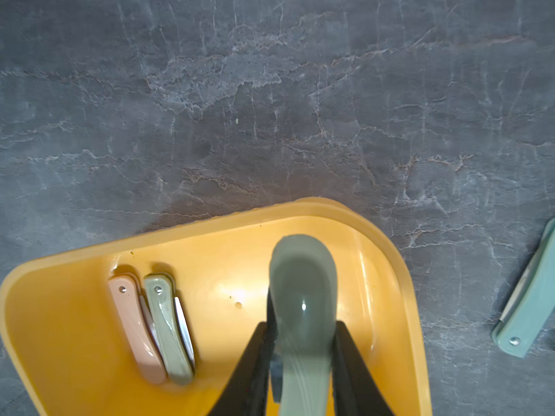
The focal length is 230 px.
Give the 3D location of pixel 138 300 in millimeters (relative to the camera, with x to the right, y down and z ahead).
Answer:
(-119, 74, 216)

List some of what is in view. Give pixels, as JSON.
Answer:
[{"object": "grey-green folded fruit knife", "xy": [302, 277]}]

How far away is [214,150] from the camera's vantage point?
0.177m

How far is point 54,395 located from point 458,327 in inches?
11.64

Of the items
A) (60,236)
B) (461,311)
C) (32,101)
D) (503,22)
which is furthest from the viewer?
(60,236)

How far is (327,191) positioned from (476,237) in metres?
0.107

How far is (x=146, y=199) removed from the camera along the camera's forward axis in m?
0.199

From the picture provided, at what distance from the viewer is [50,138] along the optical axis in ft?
0.670

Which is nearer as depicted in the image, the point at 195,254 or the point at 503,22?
the point at 503,22

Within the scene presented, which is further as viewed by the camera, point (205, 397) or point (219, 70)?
point (205, 397)

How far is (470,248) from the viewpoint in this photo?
153mm

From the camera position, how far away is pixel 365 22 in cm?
13.7

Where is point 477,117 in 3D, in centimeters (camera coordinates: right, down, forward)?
(12.6, -5.3, 13.5)

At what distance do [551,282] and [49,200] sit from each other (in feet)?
1.267

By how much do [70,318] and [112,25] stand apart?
202 mm

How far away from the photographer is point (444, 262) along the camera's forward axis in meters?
0.159

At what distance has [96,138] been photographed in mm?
195

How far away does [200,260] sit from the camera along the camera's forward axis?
19.8 cm
